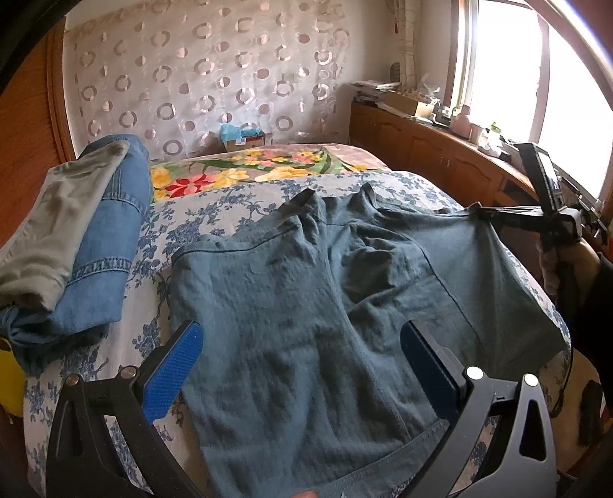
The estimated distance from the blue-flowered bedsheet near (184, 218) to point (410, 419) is 0.3 meters.
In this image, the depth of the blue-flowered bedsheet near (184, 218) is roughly 0.3 meters.
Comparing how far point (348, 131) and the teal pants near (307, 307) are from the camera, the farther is point (348, 131).
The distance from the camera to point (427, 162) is 1.3 meters.
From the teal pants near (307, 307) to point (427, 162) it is 1.6 meters.
